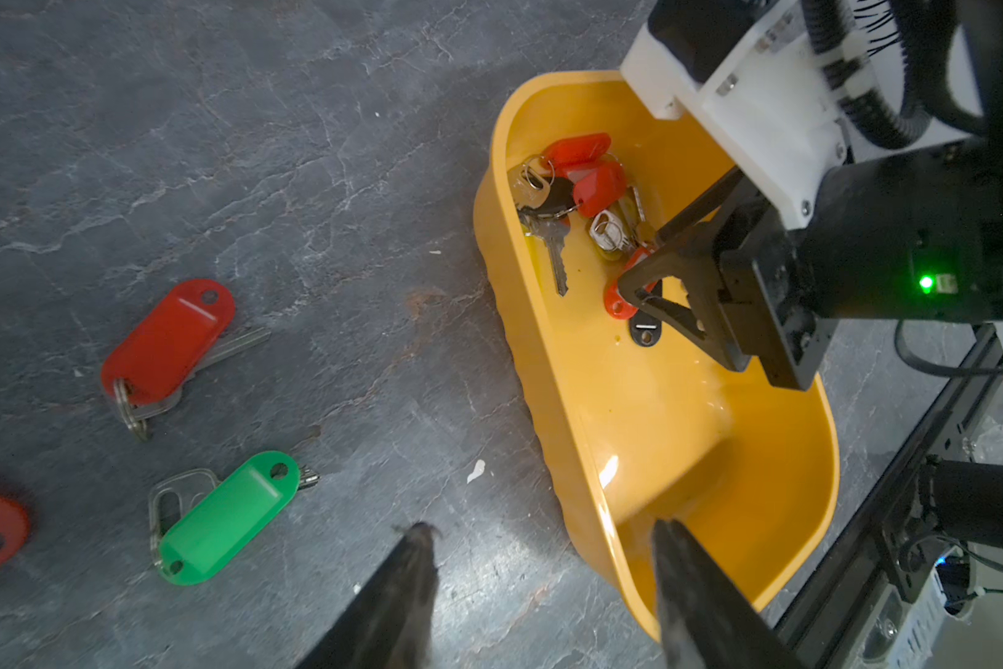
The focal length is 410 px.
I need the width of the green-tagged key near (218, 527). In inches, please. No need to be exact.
1 in
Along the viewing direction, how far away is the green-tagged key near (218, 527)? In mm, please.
152 mm
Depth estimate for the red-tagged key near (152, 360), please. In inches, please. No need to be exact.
6 in
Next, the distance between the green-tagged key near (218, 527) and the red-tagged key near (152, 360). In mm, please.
63 mm
